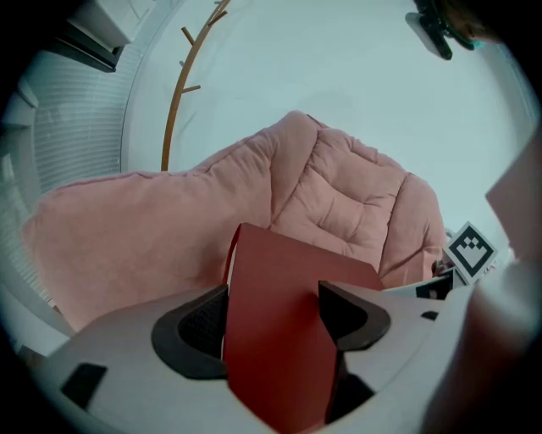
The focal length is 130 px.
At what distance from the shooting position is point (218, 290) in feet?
0.226

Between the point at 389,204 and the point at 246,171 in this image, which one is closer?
the point at 246,171

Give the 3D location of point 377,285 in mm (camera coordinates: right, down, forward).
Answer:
(143, 92, 133)

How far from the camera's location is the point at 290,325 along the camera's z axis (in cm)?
6.8

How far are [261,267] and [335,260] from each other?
87 mm

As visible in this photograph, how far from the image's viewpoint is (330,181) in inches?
15.18

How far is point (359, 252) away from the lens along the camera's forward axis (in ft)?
1.033

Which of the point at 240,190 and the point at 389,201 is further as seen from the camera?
the point at 389,201

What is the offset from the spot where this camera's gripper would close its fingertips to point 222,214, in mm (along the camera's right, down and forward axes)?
(-73, -58, 49)

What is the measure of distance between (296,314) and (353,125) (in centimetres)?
61.7

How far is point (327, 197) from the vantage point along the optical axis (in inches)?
14.49

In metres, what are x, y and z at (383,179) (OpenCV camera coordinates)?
(0.359, -0.126, 0.327)

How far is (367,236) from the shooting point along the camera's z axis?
1.048 feet

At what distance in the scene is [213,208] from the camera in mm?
149

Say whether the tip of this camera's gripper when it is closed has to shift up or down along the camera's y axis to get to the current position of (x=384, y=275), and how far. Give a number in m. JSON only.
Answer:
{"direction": "down", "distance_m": 0.111}

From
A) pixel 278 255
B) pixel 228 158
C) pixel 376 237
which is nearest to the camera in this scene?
pixel 278 255

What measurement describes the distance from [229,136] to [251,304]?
639 mm

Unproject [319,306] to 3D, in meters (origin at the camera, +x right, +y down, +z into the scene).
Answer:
(0.037, 0.068, 0.083)

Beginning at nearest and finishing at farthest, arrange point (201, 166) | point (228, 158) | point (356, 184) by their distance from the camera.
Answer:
point (201, 166) < point (228, 158) < point (356, 184)

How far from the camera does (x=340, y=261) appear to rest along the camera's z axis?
0.130 m

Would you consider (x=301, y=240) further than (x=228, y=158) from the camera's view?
Yes

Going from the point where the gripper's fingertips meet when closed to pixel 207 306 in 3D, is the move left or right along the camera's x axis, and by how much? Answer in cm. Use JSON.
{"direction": "left", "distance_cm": 4.1}

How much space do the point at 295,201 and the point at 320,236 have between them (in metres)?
0.125

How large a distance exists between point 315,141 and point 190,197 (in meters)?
0.431

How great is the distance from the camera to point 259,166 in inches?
10.13

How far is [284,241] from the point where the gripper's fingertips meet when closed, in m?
0.033

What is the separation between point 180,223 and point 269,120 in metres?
0.542
